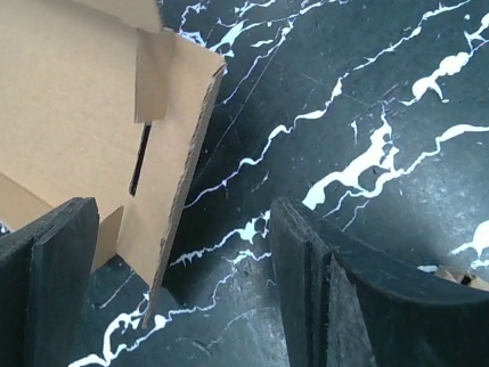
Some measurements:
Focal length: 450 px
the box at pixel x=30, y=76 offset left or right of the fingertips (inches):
3.6 to the left
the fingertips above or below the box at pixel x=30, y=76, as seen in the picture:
below
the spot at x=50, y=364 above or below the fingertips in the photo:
below
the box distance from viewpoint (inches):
10.2
